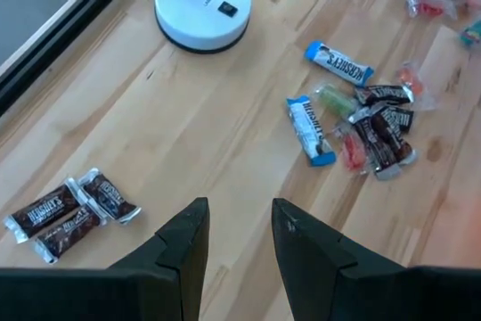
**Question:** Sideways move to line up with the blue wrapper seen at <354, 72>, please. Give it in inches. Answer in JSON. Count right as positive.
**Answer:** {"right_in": 6.8}

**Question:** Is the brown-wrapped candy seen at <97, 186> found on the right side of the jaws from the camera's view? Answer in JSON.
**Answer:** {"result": false}

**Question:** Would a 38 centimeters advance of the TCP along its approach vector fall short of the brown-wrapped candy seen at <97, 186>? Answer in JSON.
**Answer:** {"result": false}

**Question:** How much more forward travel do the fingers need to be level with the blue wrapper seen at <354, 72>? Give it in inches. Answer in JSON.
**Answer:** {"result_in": 12.1}

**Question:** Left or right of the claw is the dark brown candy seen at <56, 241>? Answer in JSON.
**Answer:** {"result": "left"}

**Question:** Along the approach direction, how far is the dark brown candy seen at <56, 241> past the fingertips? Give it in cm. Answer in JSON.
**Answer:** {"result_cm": 15.7}

